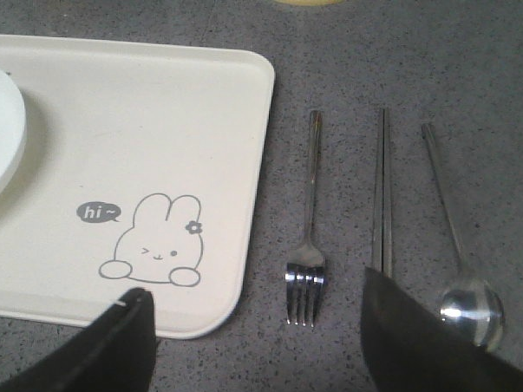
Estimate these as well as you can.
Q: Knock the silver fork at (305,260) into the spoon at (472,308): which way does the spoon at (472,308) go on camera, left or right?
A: right
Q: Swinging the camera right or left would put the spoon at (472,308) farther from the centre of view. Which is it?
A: left
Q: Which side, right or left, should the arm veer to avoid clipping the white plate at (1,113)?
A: right
